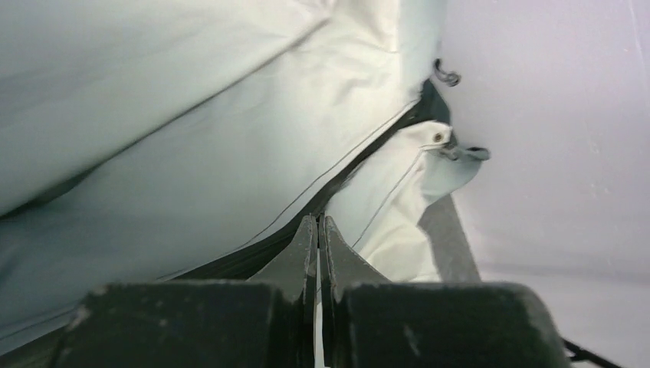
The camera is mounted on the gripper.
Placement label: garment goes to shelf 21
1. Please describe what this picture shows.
The picture shows a black gripper in front of pale, folded fabric with a dark strip running between its panels, beside a smooth, light-coloured surface.
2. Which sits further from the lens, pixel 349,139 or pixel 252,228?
Pixel 349,139.
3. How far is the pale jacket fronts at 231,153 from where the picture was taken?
25.4 cm.
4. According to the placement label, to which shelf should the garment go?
Shelf 21
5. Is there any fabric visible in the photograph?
Yes, there is fabric visible in the photograph.
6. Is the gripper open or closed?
The gripper is closed.
